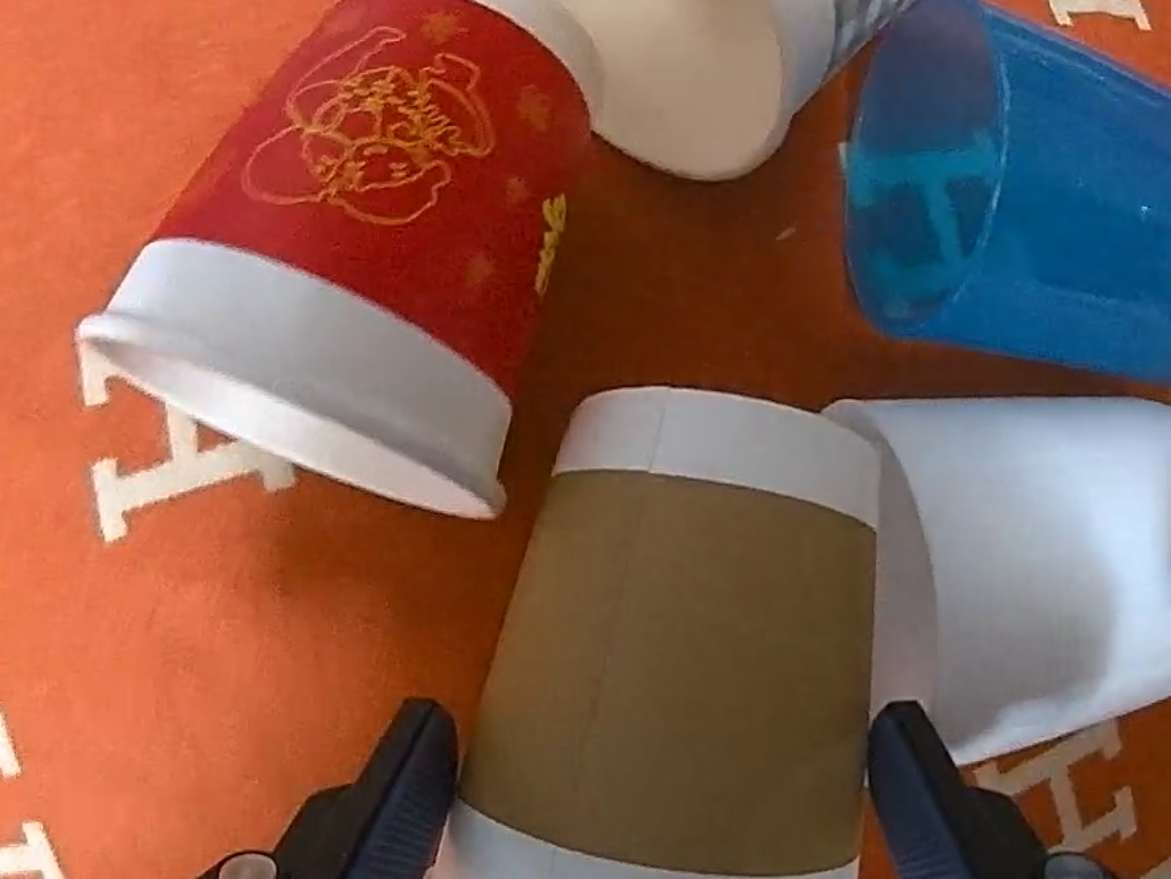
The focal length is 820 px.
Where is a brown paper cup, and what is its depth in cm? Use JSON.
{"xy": [653, 834], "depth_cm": 9.6}
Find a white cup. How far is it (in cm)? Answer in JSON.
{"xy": [1065, 553], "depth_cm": 12.0}
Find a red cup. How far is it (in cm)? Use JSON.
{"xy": [337, 296], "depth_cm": 9.1}
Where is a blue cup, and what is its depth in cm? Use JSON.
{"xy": [1035, 200], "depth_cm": 11.8}
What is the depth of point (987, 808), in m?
0.089
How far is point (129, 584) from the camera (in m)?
0.142
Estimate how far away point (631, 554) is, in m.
0.109
